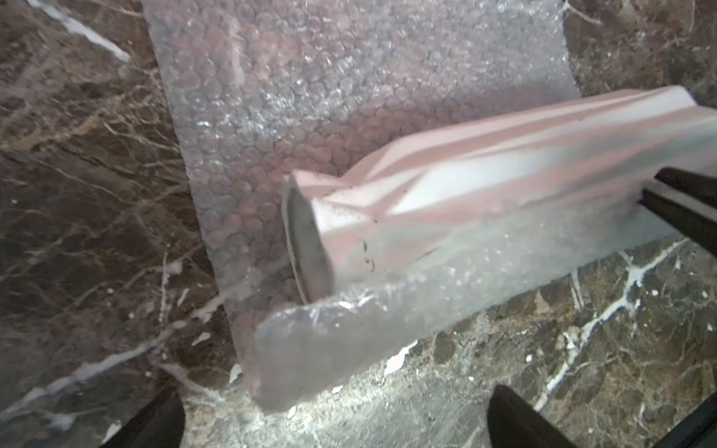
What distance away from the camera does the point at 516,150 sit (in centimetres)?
14.4

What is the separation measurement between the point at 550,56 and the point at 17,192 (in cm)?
35.1

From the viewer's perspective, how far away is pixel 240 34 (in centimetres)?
17.6

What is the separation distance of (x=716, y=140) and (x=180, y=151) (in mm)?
258

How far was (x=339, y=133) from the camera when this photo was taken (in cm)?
19.2

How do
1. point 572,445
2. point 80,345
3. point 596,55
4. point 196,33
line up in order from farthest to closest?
point 596,55
point 196,33
point 80,345
point 572,445

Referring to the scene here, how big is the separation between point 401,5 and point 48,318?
255 mm

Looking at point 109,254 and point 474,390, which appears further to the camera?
point 474,390

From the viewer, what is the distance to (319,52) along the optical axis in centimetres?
19.3

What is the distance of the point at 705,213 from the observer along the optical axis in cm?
13.7

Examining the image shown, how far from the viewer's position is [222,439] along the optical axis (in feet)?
0.50

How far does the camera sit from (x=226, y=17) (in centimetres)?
17.4

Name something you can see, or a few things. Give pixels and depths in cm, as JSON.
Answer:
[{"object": "bubble wrap", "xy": [329, 61], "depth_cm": 19.4}, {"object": "tabletop", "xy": [2, 137], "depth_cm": 13.1}]

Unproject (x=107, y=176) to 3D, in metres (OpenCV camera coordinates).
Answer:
(-0.119, -0.021, 0.145)

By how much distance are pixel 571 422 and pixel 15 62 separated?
0.37 m

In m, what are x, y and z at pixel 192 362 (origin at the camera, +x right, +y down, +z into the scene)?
(-0.079, 0.062, 0.150)

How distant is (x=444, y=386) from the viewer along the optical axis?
201mm

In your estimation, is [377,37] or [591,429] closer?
[377,37]
